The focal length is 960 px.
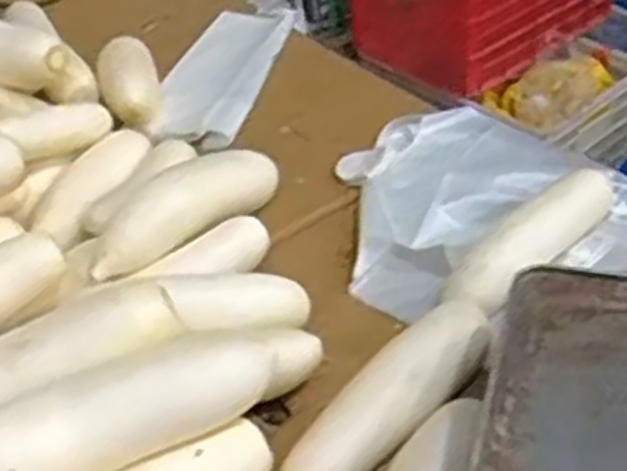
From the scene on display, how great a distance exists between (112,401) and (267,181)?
35.7 cm

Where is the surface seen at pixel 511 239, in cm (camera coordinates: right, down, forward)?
(17.9, 0.3, 86.3)

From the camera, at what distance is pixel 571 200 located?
90.8 cm

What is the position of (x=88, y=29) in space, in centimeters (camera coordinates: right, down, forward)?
(-31.7, -29.1, 138.9)

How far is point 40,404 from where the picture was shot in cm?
65.0

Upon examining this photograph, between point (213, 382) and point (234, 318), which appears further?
point (234, 318)

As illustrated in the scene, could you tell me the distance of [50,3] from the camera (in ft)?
4.520

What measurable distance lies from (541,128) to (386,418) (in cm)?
140.2

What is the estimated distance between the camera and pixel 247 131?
111.0 centimetres

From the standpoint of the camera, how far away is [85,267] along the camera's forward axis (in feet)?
2.802

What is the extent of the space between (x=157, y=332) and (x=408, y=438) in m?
0.203

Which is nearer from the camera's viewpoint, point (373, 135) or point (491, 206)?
point (491, 206)

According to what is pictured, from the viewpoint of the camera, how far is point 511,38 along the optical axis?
2.021 meters

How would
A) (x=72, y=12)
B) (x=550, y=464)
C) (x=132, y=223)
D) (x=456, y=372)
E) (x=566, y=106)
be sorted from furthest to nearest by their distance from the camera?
(x=566, y=106) → (x=72, y=12) → (x=132, y=223) → (x=456, y=372) → (x=550, y=464)

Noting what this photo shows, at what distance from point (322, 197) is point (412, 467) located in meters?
0.395

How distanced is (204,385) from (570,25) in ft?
5.441

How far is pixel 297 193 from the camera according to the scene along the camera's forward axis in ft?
3.376

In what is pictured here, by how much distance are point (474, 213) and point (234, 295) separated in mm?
261

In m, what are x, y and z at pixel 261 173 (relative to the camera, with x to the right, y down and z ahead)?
(-0.051, -0.062, 0.968)

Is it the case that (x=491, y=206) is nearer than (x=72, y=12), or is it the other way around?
(x=491, y=206)

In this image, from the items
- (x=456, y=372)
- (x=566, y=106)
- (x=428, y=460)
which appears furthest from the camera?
(x=566, y=106)

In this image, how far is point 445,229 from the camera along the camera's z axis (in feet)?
3.015

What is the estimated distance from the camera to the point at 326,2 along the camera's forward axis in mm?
2222
